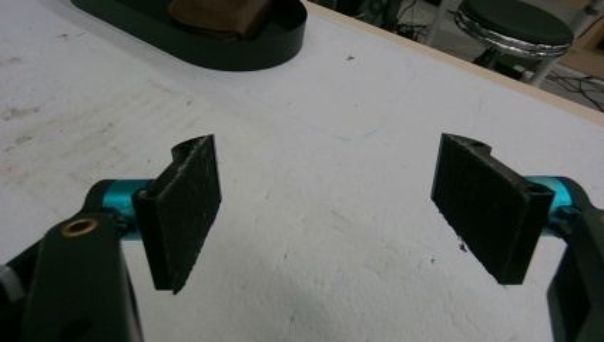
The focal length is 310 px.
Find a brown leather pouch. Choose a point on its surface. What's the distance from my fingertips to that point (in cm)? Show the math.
Where the fingertips would meet: pixel (325, 194), depth ~ 11.2 cm
Brown leather pouch: pixel (222, 19), depth ~ 29.0 cm
Forward = object depth - fingertip depth = 29.0 - 11.2 = 17.8 cm
Right of the fingertips ~ -8.3 cm
Down from the fingertips ~ -15.2 cm
Distance = sqrt(forward**2 + right**2 + down**2) = sqrt(17.8**2 + (-8.3)**2 + (-15.2)**2) = 24.8 cm
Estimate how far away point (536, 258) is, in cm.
19.1
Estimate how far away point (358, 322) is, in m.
0.153
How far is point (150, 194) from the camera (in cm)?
7.1
